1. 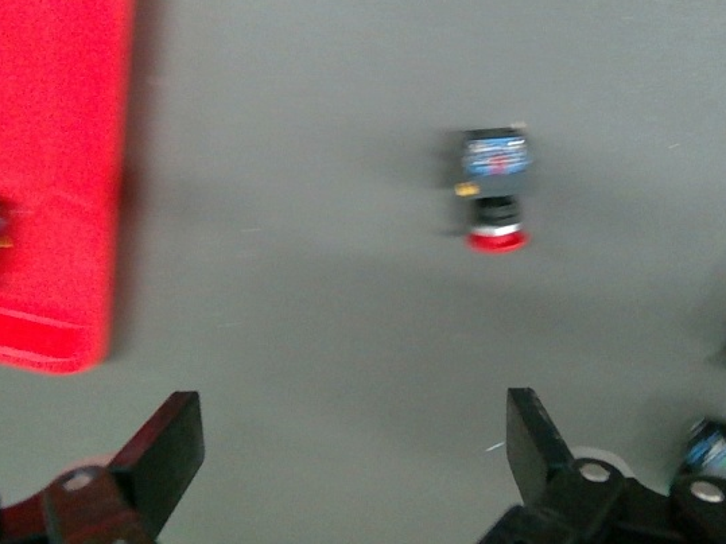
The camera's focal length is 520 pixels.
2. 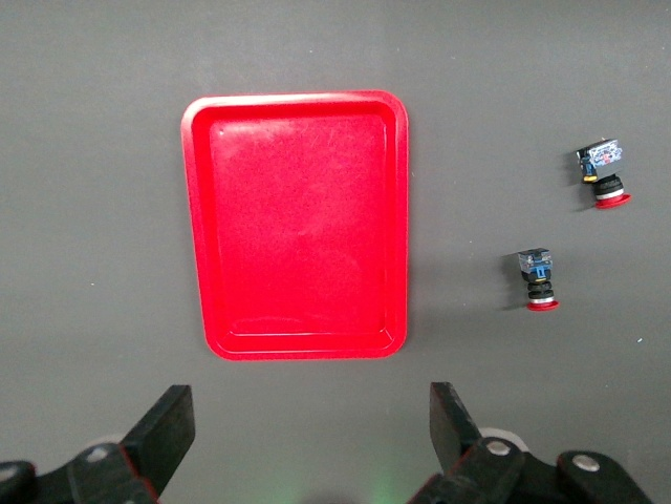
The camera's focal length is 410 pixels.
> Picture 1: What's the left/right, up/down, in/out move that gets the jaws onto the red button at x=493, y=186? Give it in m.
right: 0.076; up: 0.073; forward: 0.172
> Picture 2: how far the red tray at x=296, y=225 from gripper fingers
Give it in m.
0.377
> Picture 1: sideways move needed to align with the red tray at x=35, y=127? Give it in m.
left: 0.228
